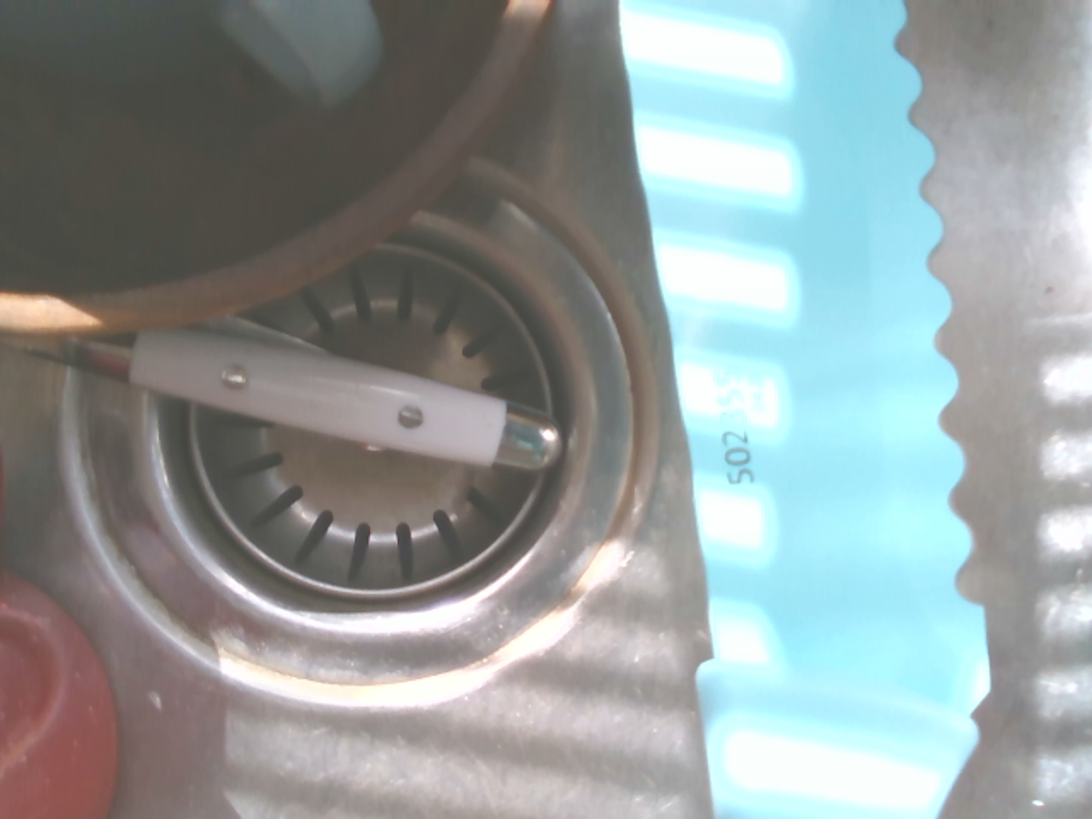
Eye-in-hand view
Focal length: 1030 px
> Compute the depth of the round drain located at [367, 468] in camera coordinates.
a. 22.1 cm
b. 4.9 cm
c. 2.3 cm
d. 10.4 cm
a
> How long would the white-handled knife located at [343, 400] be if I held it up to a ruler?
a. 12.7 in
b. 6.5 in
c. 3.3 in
c
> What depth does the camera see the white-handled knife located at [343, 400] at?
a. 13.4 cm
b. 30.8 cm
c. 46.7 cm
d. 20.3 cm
d
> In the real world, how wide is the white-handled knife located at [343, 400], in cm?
1.7 cm.
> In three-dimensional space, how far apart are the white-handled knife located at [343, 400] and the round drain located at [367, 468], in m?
0.023 m.
